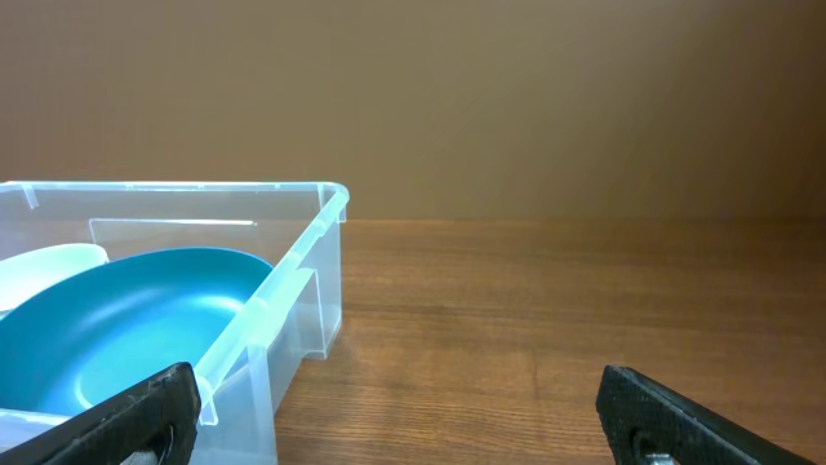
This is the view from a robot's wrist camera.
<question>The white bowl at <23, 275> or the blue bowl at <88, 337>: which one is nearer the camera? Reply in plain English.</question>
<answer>Between the white bowl at <23, 275> and the blue bowl at <88, 337>, the one closer to the camera is the blue bowl.</answer>
